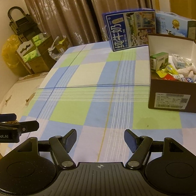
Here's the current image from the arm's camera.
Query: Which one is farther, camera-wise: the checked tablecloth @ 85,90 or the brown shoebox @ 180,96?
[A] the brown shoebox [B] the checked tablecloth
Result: [B] the checked tablecloth
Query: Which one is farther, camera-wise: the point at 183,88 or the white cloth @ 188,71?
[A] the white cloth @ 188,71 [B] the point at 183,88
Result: [A] the white cloth @ 188,71
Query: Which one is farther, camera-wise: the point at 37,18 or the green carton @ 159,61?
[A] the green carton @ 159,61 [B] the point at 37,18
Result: [B] the point at 37,18
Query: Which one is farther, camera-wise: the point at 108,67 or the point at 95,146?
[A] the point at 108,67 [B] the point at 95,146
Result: [A] the point at 108,67
